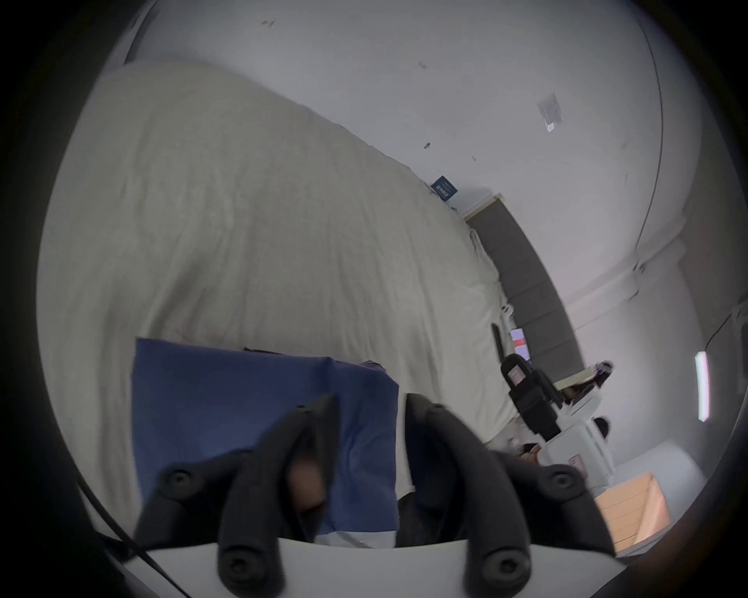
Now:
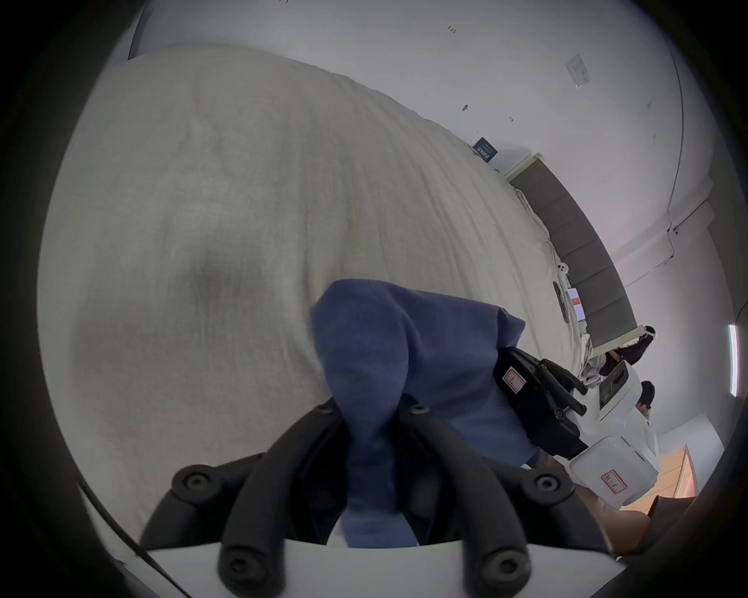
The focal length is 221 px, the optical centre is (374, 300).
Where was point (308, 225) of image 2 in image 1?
[184, 281]
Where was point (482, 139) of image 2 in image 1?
[441, 178]
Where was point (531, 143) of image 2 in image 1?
[492, 184]
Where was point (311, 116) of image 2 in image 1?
[231, 165]
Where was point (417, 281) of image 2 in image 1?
[271, 331]
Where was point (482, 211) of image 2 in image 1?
[402, 255]
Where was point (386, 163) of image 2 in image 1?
[287, 213]
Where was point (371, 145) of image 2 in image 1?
[281, 193]
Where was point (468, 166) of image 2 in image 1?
[411, 206]
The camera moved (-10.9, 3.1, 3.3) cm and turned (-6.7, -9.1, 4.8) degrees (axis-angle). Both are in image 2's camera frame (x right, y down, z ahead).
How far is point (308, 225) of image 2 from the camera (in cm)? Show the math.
Match in image 1: (184, 281)
Lens distortion: too large to triangulate
Estimated depth ≈ 15.5 cm
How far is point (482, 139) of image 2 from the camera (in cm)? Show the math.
Match in image 1: (441, 178)
Lens distortion: too large to triangulate
Estimated depth ≈ 94.4 cm
